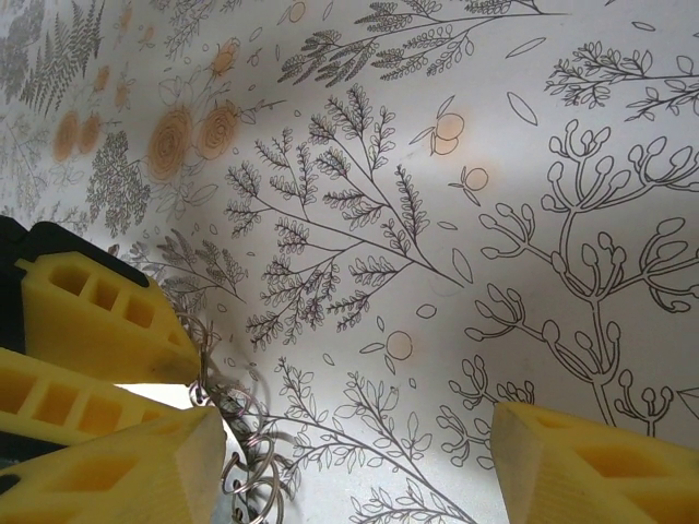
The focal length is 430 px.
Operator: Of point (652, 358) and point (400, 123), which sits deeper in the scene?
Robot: point (400, 123)
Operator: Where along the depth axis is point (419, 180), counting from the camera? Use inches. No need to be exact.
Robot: 5 inches
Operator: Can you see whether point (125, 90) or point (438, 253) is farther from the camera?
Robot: point (125, 90)
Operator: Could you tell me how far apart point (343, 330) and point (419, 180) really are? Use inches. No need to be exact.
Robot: 2 inches
